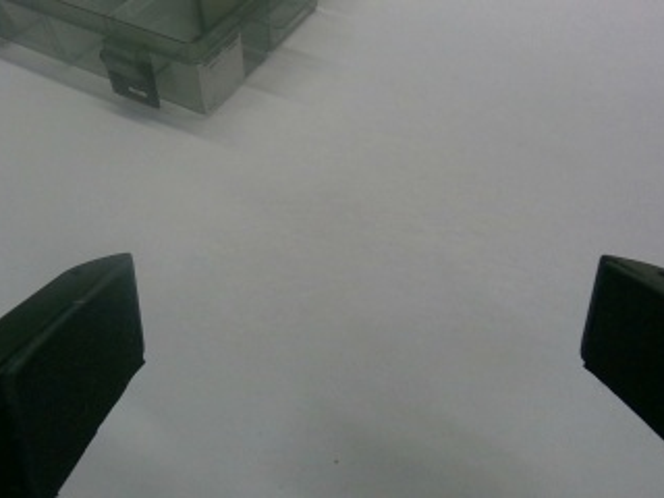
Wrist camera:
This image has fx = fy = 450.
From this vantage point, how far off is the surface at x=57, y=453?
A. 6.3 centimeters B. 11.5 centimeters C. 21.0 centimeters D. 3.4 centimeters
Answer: A
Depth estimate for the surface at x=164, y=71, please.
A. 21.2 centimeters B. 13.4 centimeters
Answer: A
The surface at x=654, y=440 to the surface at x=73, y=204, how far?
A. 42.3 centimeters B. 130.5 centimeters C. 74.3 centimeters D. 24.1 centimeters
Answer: D
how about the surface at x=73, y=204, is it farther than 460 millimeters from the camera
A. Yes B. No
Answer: B
